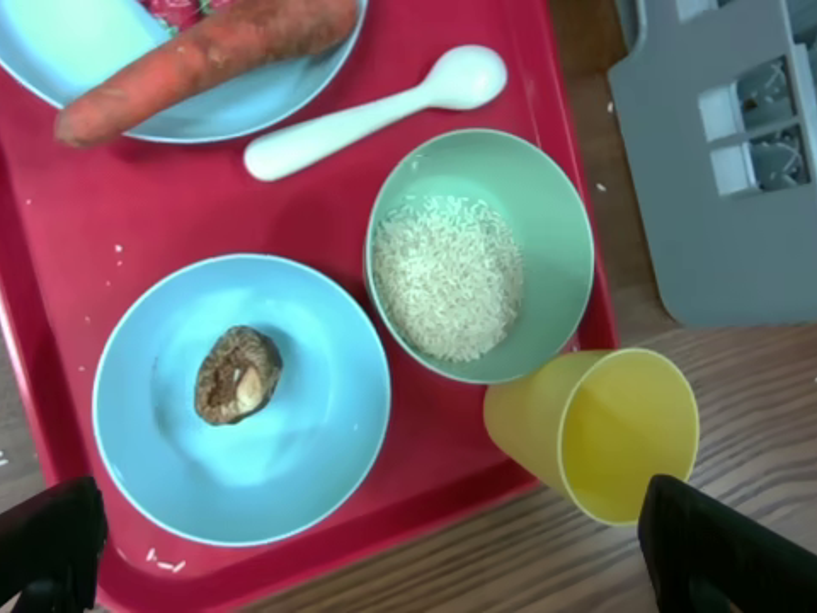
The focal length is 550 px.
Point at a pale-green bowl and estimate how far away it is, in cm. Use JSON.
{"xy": [479, 256], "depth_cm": 29.8}
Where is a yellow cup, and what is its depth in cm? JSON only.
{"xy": [593, 433], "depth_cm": 29.1}
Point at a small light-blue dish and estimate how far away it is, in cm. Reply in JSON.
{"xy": [317, 418], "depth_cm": 27.3}
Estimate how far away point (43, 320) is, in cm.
24.3
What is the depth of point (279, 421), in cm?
27.0
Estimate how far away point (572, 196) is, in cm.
27.4
